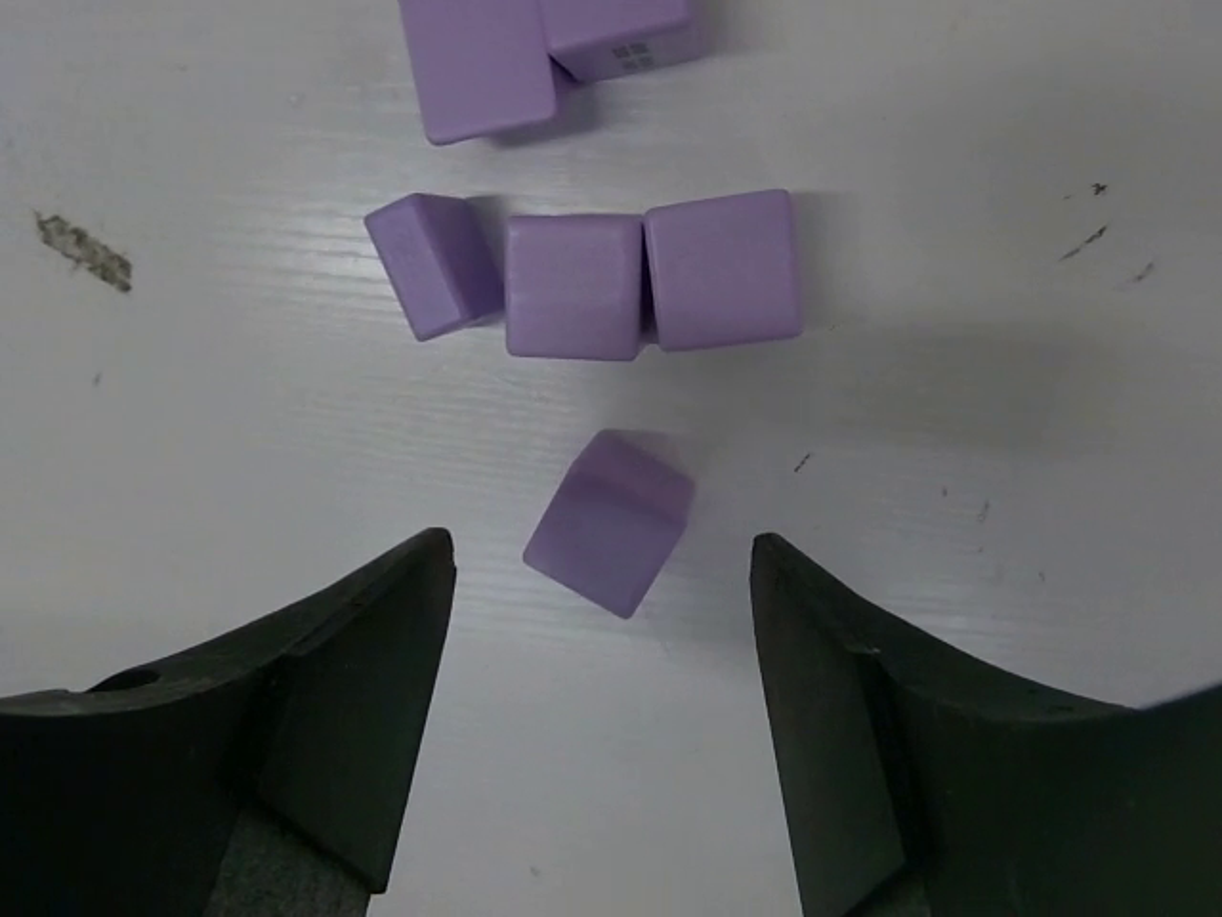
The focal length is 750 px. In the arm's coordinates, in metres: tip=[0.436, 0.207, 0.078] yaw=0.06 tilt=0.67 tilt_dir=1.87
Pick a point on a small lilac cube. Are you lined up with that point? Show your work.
Small lilac cube: pixel (608, 533)
Spot straight below the gripper: (621, 515)
Error right in the picture ~ -0.003 m
Error up in the picture ~ -0.005 m
Picture right, in the arm's axes = (cos(yaw), sin(yaw)) = (cos(0.06), sin(0.06)) = (0.998, 0.060)
Picture up, in the arm's axes = (-sin(yaw), cos(yaw)) = (-0.060, 0.998)
Move = error right * picture right + error up * picture up = -0.003 * (0.998, 0.060) + (-0.005) * (-0.060, 0.998) = (-0.003, -0.005) m
Target = tip + move = (0.436, 0.207) + (-0.003, -0.005) = (0.433, 0.202) m
Distance to move = sqrt((-0.003)**2 + (-0.005)**2) = 0.006 m
Lined up (within 0.02 m)? 0.006 < 0.02, so yes
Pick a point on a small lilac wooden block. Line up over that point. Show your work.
Small lilac wooden block: pixel (485, 75)
Spot straight below the gripper: (621, 515)
Error right in the picture ~ -0.029 m
Error up in the picture ~ 0.094 m
Picture right, in the arm's axes = (cos(yaw), sin(yaw)) = (cos(0.06), sin(0.06)) = (0.998, 0.060)
Picture up, in the arm's axes = (-sin(yaw), cos(yaw)) = (-0.060, 0.998)
Move = error right * picture right + error up * picture up = -0.029 * (0.998, 0.060) + 0.094 * (-0.060, 0.998) = (-0.035, 0.092) m
Target = tip + move = (0.436, 0.207) + (-0.035, 0.092) = (0.401, 0.299) m
Distance to move = sqrt((-0.035)**2 + 0.092**2) = 0.098 m
Lined up before moving (within 0.02 m)? 0.098 >= 0.02, so no
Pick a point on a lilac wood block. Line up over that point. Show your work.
Lilac wood block: pixel (604, 39)
Spot straight below the gripper: (621, 515)
Error right in the picture ~ -0.003 m
Error up in the picture ~ 0.098 m
Picture right, in the arm's axes = (cos(yaw), sin(yaw)) = (cos(0.06), sin(0.06)) = (0.998, 0.060)
Picture up, in the arm's axes = (-sin(yaw), cos(yaw)) = (-0.060, 0.998)
Move = error right * picture right + error up * picture up = -0.003 * (0.998, 0.060) + 0.098 * (-0.060, 0.998) = (-0.009, 0.098) m
Target = tip + move = (0.436, 0.207) + (-0.009, 0.098) = (0.427, 0.305) m
Distance to move = sqrt((-0.009)**2 + 0.098**2) = 0.098 m
Lined up before moving (within 0.02 m)? 0.098 >= 0.02, so no
